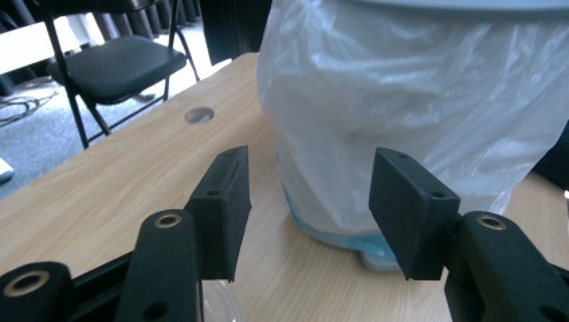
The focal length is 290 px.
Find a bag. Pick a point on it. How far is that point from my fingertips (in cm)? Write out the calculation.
Where the fingertips would meet: at (310, 166), depth ≈ 11.2 cm
Bag: at (415, 101), depth ≈ 15.9 cm
Ahead = object depth - fingertip depth = 15.9 - 11.2 = 4.7 cm
Right of the fingertips ≈ 6.2 cm
Down from the fingertips ≈ -3.5 cm
Total distance = sqrt(ahead^2 + right^2 + down^2) = sqrt(4.7^2 + 6.2^2 + (-3.5)^2) = 8.5 cm
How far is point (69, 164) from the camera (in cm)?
40.9
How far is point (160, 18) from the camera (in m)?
2.21
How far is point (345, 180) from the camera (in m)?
0.21
